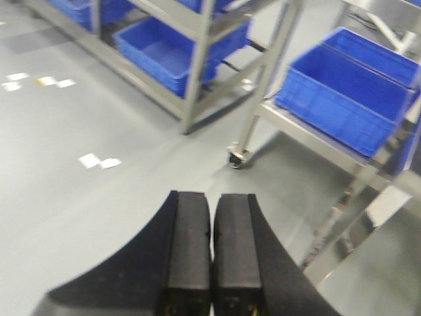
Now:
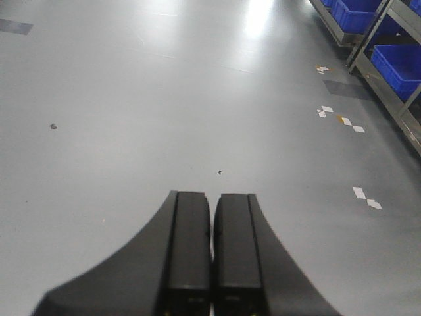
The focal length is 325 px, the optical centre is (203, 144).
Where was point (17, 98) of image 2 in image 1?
out of view
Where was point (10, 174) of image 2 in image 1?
out of view
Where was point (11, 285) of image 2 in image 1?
out of view
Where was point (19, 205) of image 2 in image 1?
out of view
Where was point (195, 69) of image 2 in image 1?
hidden
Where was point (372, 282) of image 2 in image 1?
[304, 204]
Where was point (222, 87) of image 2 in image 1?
hidden
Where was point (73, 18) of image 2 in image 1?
out of view
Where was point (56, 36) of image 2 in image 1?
out of view
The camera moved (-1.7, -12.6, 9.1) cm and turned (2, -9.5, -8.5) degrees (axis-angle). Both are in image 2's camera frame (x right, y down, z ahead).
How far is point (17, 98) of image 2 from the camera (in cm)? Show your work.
Same point in image 1: out of view, so can't triangulate
Estimated depth ≈ 145.6 cm
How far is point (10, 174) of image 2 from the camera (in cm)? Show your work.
Same point in image 1: out of view, so can't triangulate
Estimated depth ≈ 120.0 cm
